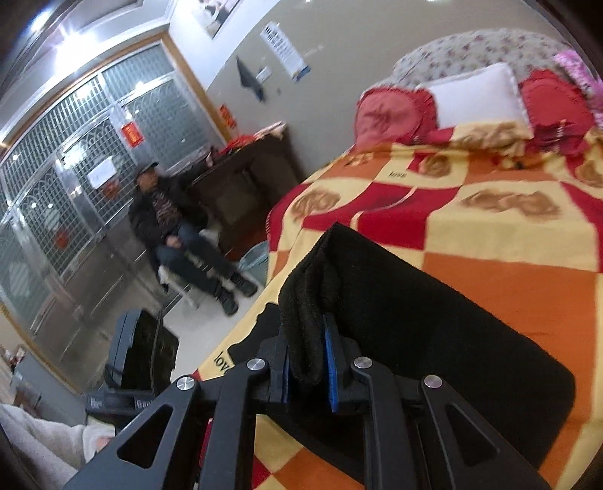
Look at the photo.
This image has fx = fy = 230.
Pixel 404,187 sits fifty-four centimetres from the camera.
The camera is separated from the blanket at 490,241 by twenty centimetres.
The person at 169,215 is at a depth of one hundred fifty centimetres.
The estimated depth of the pants at 414,320 from the camera is twelve centimetres.
A straight line from the pants at 414,320 to the blanket at 490,241 would be eighteen centimetres long.
Measured in 3D, the distance from the person at 169,215 to pixel 485,291 is one hundred eighty-two centimetres.
Pixel 485,291 is at a depth of nineteen centimetres.
Pixel 392,169 is at a depth of sixty-three centimetres.
